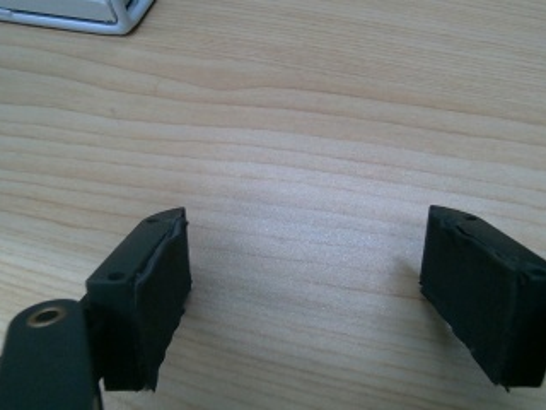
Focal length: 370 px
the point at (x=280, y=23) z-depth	6.6 in
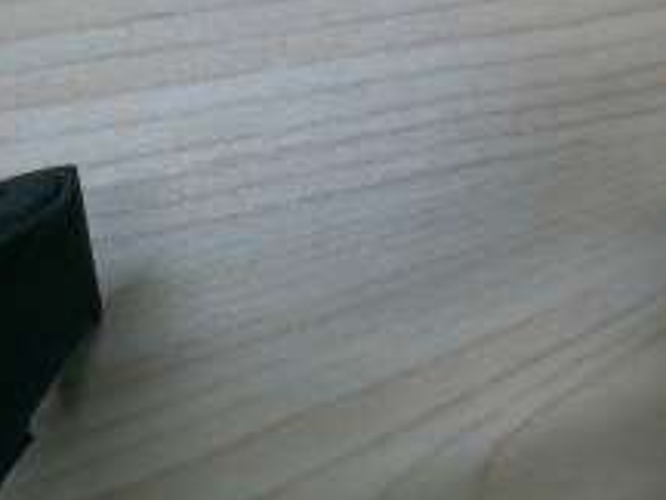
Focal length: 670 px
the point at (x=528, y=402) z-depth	3.7 in
